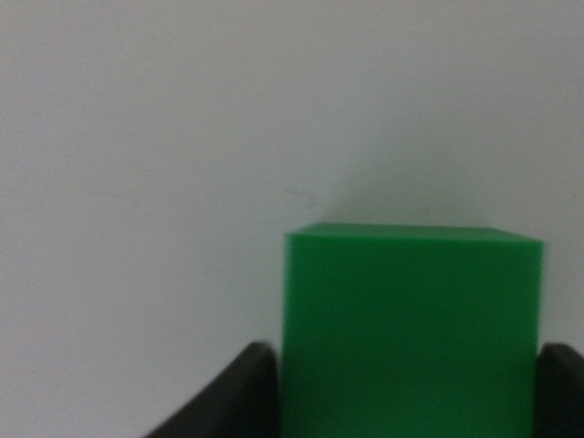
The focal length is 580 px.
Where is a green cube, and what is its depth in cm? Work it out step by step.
Position in the image: (412, 297)
Opposite edges: (283, 341), (536, 349)
Size in the image = √((536 − 283)² + (349 − 341)²) = 253 px
Physical size ≈ 5.0 cm
Distance = focal length × physical size / size in the image = 580 × 5.0 / 253 = 11.5 cm
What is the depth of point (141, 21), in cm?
16.3
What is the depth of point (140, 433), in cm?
17.0
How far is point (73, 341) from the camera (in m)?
0.169
